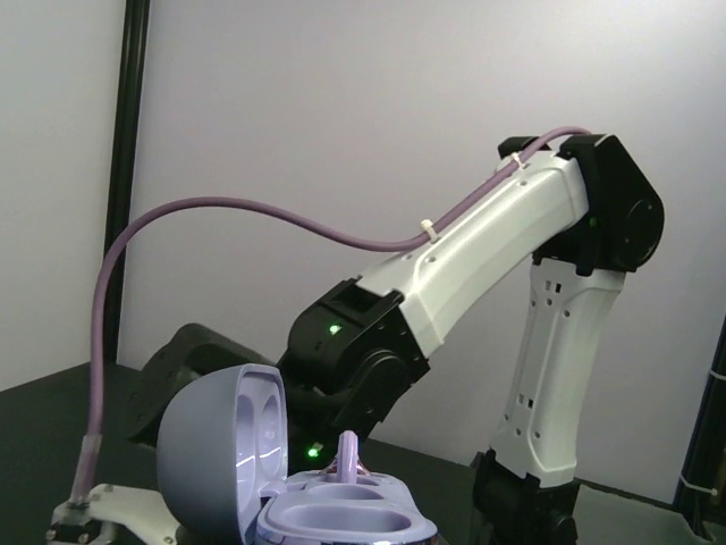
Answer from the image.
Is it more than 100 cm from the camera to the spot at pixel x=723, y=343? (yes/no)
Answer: No
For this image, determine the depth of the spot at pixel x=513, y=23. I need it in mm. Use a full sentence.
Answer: From where the picture was taken, the spot at pixel x=513, y=23 is about 731 mm away.
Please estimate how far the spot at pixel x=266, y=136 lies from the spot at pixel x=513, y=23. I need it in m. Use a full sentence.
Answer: In the real scene, the spot at pixel x=266, y=136 and the spot at pixel x=513, y=23 are separated by 0.42 m, point to point.
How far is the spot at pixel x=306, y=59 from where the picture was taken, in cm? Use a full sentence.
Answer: The spot at pixel x=306, y=59 lies at roughly 82 cm from the camera.
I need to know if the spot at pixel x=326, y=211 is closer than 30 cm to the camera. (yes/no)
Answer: No
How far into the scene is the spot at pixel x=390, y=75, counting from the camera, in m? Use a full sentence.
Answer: From the viewpoint of this photo, the spot at pixel x=390, y=75 is 0.78 m away.
